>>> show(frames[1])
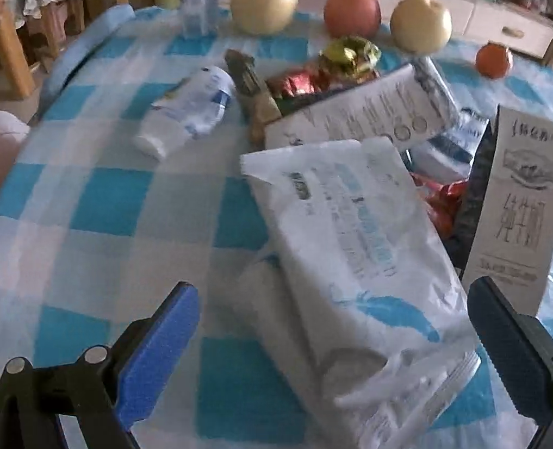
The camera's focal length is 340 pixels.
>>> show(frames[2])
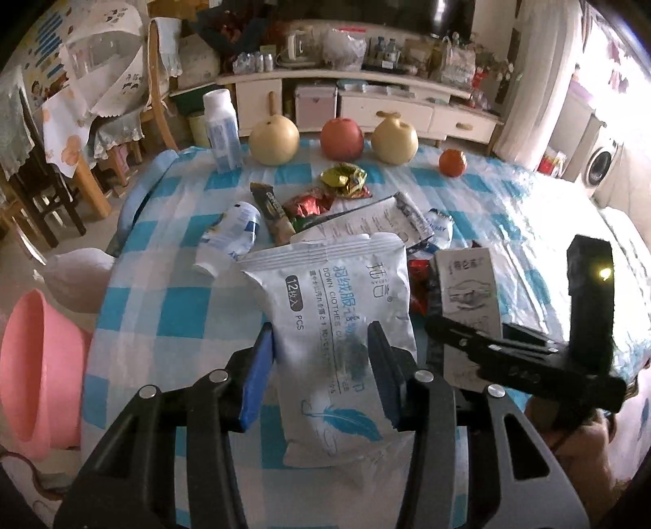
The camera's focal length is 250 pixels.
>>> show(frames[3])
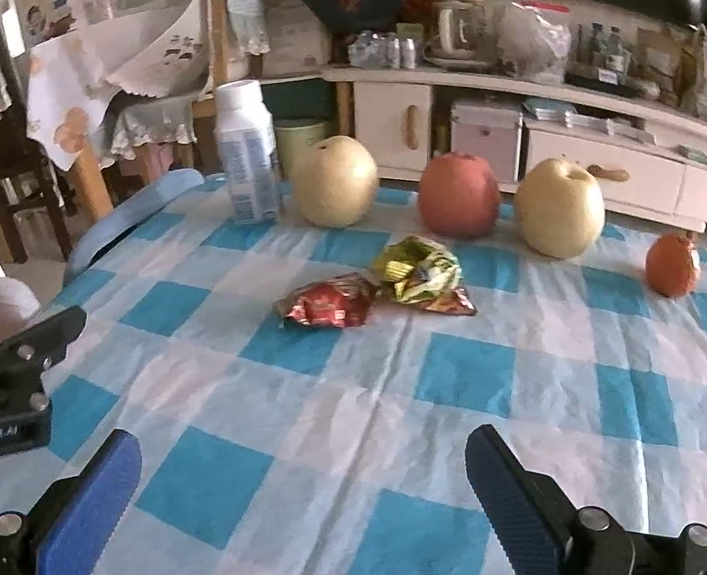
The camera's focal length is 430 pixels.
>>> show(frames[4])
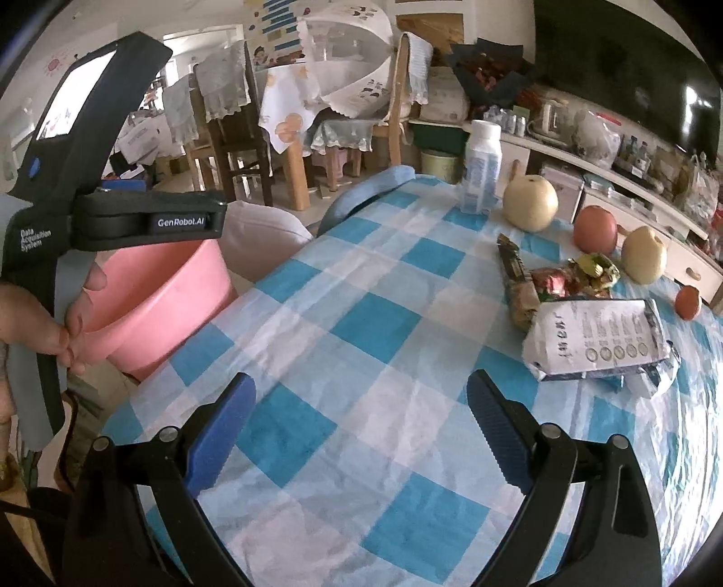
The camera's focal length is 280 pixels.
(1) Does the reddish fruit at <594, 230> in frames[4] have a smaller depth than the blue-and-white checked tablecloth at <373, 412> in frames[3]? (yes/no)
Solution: no
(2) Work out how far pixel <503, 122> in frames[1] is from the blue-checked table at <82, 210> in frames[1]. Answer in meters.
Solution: 0.29
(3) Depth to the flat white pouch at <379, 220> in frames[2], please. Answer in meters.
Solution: 0.23
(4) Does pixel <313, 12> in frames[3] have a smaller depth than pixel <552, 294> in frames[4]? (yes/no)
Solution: no
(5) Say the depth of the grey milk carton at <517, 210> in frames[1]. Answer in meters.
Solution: 0.15
